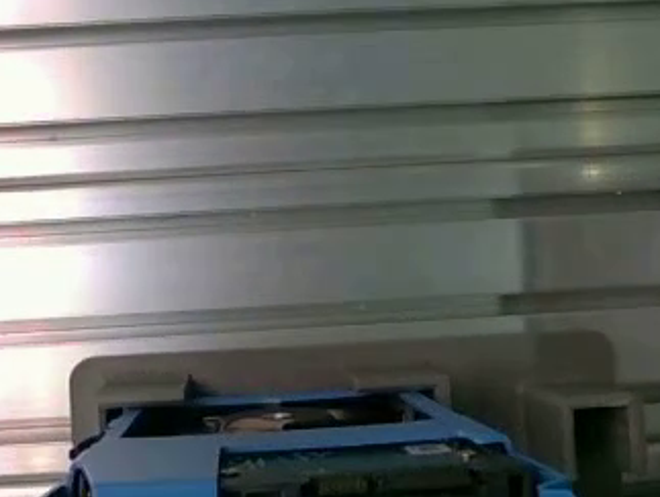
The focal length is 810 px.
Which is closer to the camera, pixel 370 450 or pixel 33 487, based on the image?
pixel 370 450

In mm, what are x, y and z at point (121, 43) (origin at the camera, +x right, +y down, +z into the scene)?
(-85, -83, 323)

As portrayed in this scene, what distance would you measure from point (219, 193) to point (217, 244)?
0.02 m

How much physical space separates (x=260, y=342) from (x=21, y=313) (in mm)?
97

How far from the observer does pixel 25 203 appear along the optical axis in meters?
0.32

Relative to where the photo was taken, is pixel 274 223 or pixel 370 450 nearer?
pixel 370 450

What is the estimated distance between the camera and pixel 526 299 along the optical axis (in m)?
0.34

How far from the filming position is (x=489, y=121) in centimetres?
34.1

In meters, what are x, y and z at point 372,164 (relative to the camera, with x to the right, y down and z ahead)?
(0.017, -0.034, 0.335)

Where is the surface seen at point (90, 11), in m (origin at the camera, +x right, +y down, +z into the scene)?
(-0.098, -0.097, 0.322)

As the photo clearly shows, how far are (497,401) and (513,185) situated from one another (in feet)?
0.29

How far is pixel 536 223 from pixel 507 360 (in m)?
0.06

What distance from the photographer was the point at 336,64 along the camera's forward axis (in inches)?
13.14

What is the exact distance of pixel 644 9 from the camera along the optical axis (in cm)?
35.2

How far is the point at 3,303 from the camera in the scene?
12.32 inches

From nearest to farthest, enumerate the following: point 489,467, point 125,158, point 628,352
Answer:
point 489,467, point 125,158, point 628,352

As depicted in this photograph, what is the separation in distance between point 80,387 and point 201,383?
0.05 meters

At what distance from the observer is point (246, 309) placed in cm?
32.6

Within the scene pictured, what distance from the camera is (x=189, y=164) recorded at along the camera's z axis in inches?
12.79

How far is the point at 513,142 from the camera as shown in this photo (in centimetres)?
34.2

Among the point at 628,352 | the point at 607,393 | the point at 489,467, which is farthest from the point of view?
the point at 628,352

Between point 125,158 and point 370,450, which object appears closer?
point 370,450

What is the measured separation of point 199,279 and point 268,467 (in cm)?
15.0
